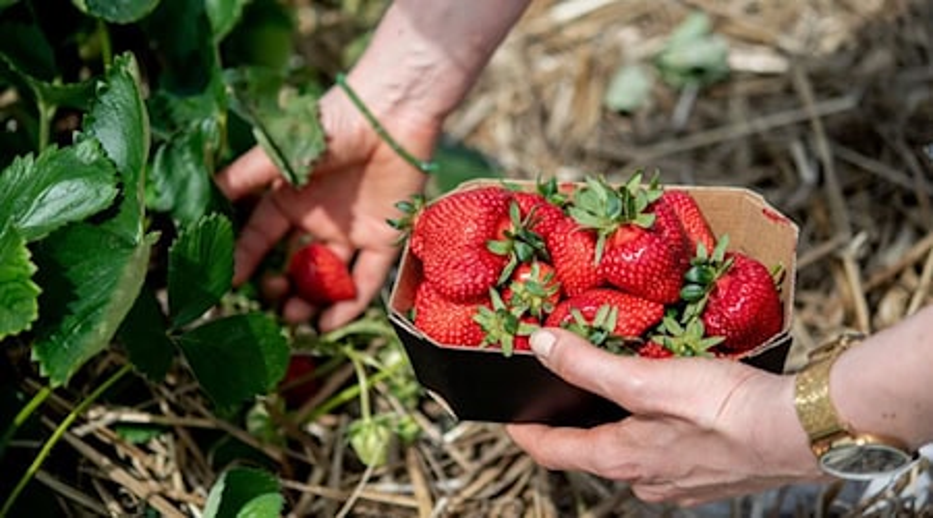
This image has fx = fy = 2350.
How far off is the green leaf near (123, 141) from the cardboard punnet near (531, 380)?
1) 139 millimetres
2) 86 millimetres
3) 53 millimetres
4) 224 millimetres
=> 4)
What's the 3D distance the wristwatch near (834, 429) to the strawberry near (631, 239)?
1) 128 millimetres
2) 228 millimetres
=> 1)
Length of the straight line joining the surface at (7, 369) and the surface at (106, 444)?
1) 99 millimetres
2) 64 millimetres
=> 2)
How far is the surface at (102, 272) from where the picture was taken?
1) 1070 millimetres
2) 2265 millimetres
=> 1)
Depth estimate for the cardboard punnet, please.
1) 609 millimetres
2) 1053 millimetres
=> 2)
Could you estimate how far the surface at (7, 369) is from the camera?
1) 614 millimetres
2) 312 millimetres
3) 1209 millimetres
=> 3)
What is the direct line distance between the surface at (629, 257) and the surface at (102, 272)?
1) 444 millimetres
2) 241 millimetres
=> 2)
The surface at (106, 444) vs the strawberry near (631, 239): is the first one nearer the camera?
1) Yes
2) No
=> 2)
